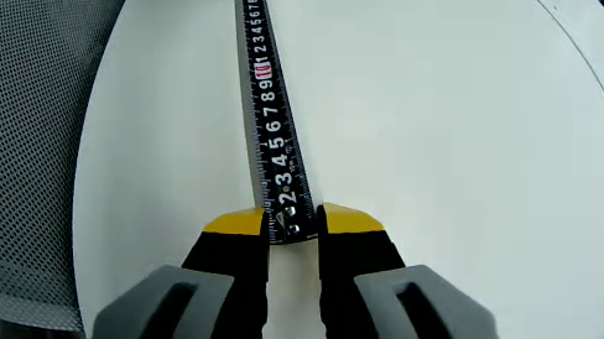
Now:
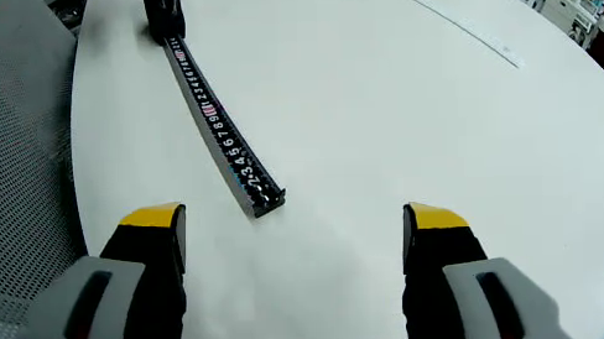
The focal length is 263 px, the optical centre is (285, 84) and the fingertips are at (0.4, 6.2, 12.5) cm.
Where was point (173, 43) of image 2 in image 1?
out of view
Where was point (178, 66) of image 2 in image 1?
[242, 4]
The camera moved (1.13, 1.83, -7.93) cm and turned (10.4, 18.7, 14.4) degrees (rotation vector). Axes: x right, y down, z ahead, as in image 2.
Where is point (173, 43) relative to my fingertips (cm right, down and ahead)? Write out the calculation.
Same point in image 1: out of view, so can't triangulate
Depth by eye: about 29.4 cm
Right of the camera: about -13.4 cm
Down from the camera: about -4.9 cm
Offset = (right, down, depth) - fingertips = (-13.4, -4.9, 29.4) - (0.4, 6.2, 12.5) = (-13.8, -11.1, 16.9) cm
Would the fingertips close on that exact spot? no
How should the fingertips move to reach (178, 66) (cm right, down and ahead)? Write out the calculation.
Same point in image 1: (242, 4)
Lens distortion: too large to triangulate
Depth by eye: about 26.6 cm
Right of the camera: about -11.4 cm
Down from the camera: about -2.0 cm
Offset = (right, down, depth) - fingertips = (-11.4, -2.0, 26.6) - (0.4, 6.2, 12.5) = (-11.8, -8.2, 14.1) cm
Would the fingertips close on that exact spot? no
